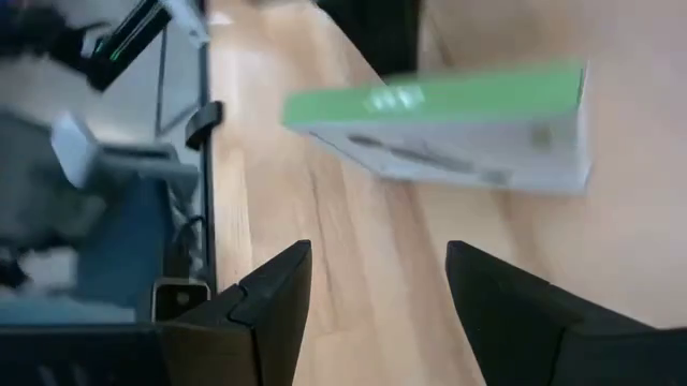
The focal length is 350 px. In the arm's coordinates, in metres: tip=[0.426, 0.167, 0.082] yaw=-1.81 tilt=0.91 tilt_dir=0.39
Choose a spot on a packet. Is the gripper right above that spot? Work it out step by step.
Packet: at (451, 122)
Going straight down, the gripper lands at: (470, 278)
Error right in the picture ≈ 0.025 m (measured parallel to the ground, though from here the point appears left of the landing spot)
Error up in the picture ≈ 0.041 m
Picture right, in the arm's axes = (cos(yaw), sin(yaw)) = (cos(-1.81), sin(-1.81)) = (-0.237, -0.972)
Picture up, in the arm's axes = (-sin(yaw), cos(yaw)) = (0.972, -0.237)
Move = error right × picture right + error up × picture up = 0.025 × (-0.237, -0.972) + 0.041 × (0.972, -0.237) = (0.034, -0.034) m
Target = tip + move = (0.426, 0.167) + (0.034, -0.034) = (0.460, 0.133) m
Distance to move = √(0.034² + (-0.034)²) = 0.048 m
Lined up (within 0.02 m)? 0.048 ≥ 0.02, so no
